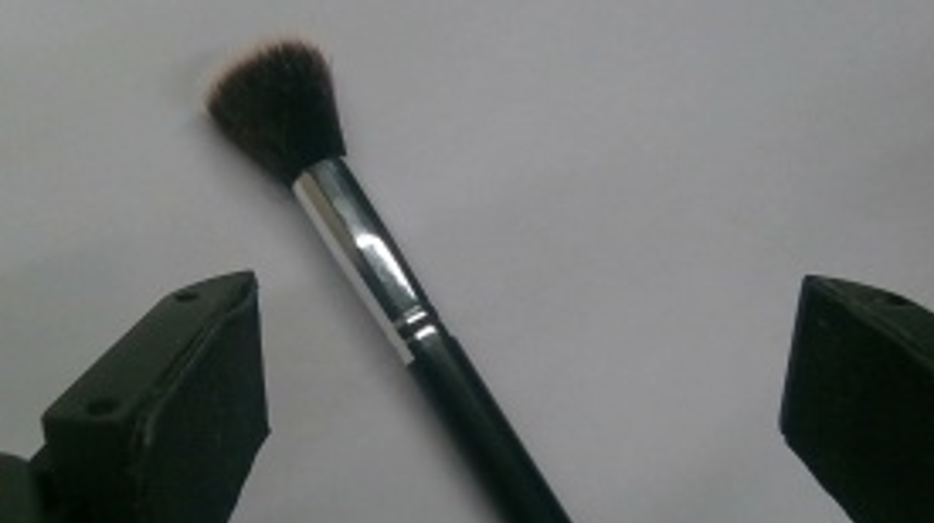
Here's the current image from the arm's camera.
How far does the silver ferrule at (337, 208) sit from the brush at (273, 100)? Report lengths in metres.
0.027 m.
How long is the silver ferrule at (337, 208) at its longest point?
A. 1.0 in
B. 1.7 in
B
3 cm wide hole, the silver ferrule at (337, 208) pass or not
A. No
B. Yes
B
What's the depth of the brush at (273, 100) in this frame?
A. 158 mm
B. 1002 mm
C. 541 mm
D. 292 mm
A
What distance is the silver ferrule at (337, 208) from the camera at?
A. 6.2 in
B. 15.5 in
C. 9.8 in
A
